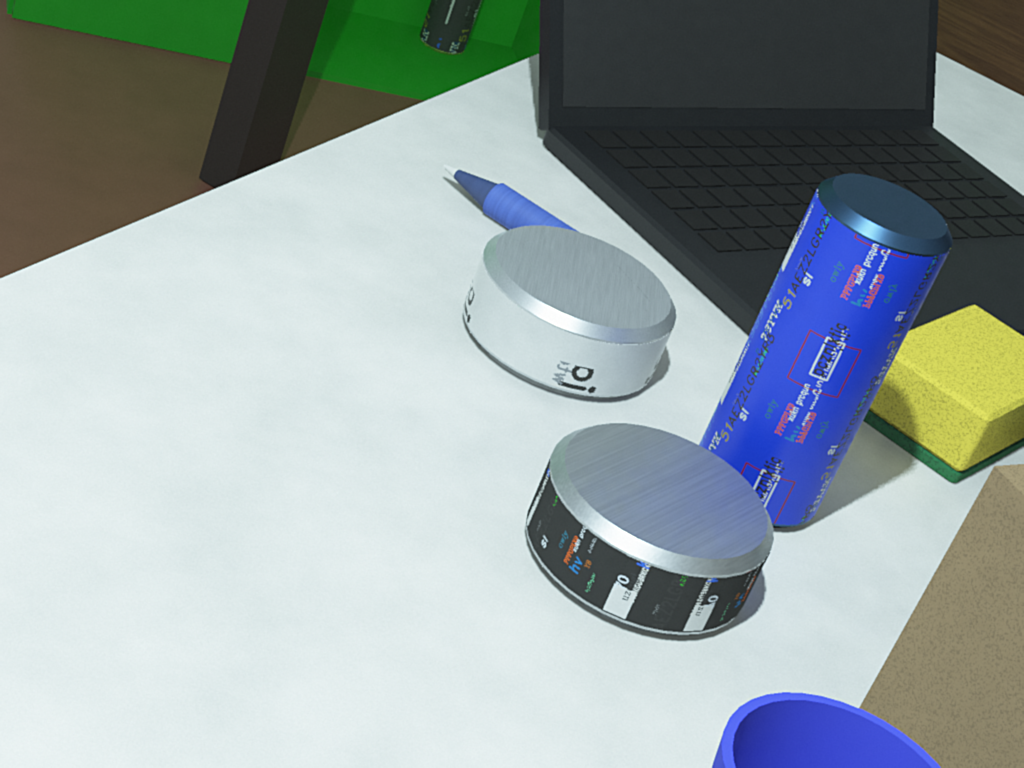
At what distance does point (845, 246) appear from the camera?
715 millimetres

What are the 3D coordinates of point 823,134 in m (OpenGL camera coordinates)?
(0.174, 0.139, -1.116)

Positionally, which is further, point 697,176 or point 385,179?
point 697,176

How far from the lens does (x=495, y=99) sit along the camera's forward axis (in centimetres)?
103.9

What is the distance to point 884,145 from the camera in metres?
1.135

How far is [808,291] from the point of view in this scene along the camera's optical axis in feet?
2.391

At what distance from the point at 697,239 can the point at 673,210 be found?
26 millimetres

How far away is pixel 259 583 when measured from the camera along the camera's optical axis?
64.8cm

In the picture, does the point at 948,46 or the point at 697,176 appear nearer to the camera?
the point at 697,176

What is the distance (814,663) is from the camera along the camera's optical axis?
0.713m

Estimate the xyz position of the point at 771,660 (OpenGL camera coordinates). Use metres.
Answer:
(0.092, -0.098, -0.706)

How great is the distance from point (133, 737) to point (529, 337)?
0.281 metres

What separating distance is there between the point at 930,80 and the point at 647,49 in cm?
23.0

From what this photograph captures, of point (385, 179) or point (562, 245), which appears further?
point (385, 179)

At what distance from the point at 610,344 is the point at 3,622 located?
0.291 m

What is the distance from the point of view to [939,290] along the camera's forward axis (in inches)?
39.07

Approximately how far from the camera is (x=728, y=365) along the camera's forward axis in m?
0.879
